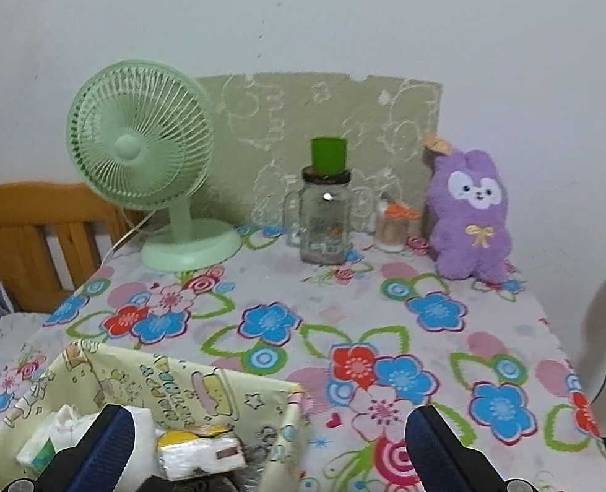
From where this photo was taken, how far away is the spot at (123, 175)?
45.9 cm
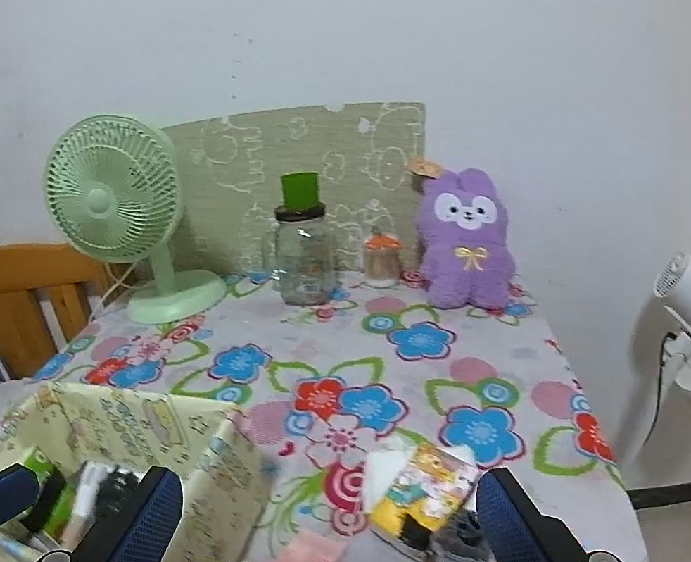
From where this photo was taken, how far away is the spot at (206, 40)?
61.9 cm
